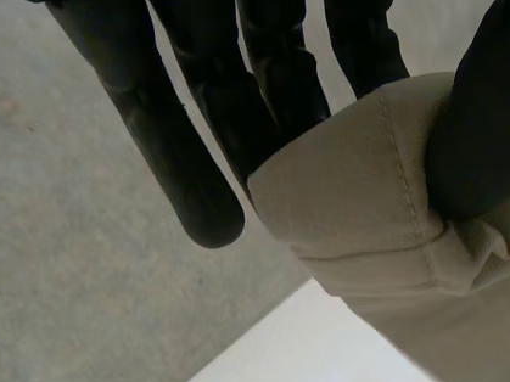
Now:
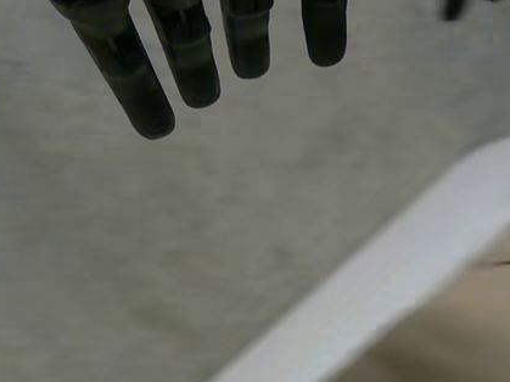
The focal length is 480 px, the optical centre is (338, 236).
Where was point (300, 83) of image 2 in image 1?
out of view
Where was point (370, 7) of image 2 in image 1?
out of view
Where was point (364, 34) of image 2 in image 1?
out of view
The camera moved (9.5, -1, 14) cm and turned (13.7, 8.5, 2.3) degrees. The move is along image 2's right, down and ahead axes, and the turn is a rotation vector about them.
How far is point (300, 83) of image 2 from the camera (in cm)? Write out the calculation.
In image 1: out of view, so can't triangulate
Depth by eye ≈ 71.7 cm
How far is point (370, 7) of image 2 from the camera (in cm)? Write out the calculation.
In image 1: out of view, so can't triangulate
Depth by eye ≈ 80.9 cm
